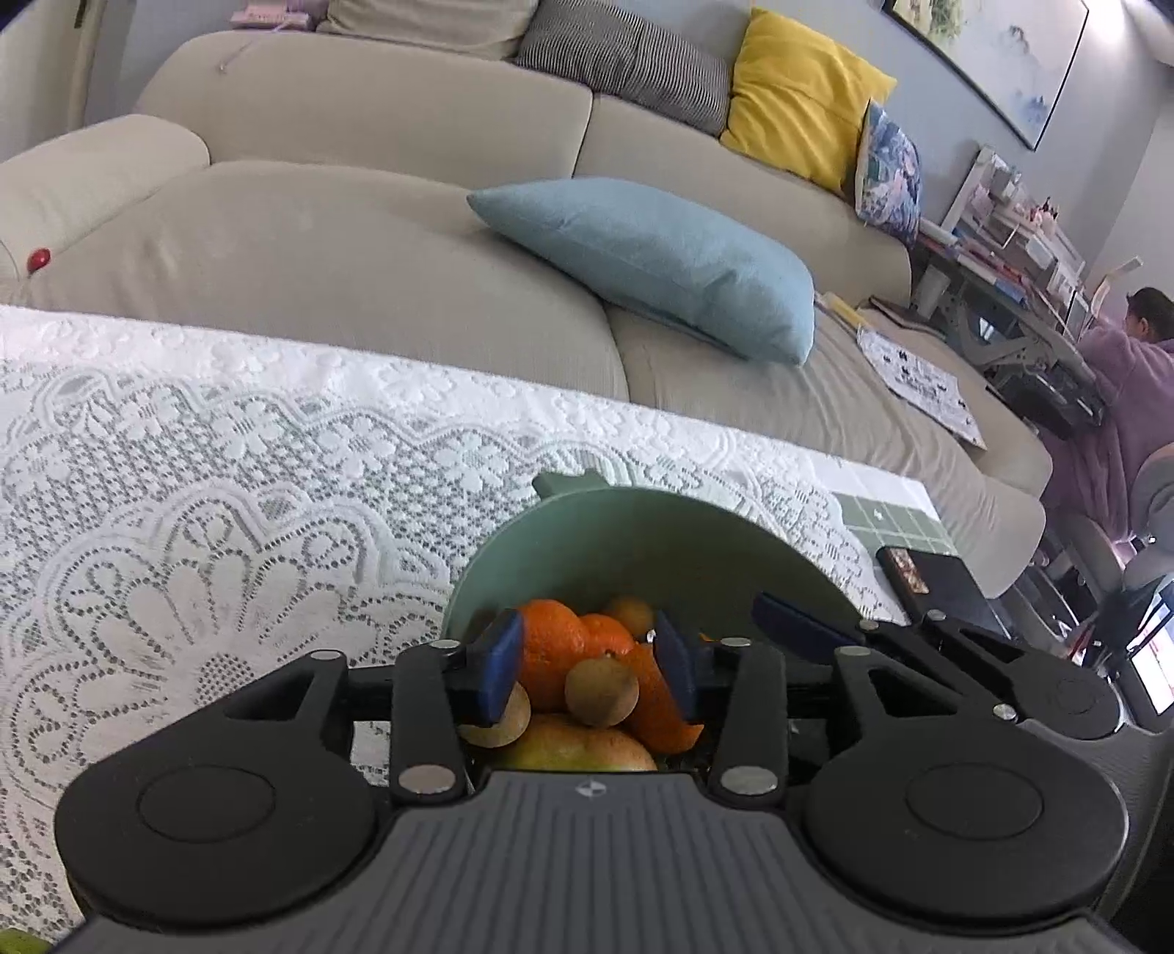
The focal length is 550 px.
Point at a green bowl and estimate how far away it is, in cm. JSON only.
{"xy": [646, 529], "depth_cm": 25.0}
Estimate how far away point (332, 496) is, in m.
0.28
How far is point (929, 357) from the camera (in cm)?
104.9
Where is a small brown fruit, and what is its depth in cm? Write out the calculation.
Position in the image: (602, 694)
Edge pixels: (564, 692), (638, 692)
Span in the image = 638 − 564 = 74 px
Real span ≈ 2.5 cm
Distance = focal length × real span / span in the image = 550 × 2.5 / 74 = 18.6 cm
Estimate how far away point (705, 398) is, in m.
0.56
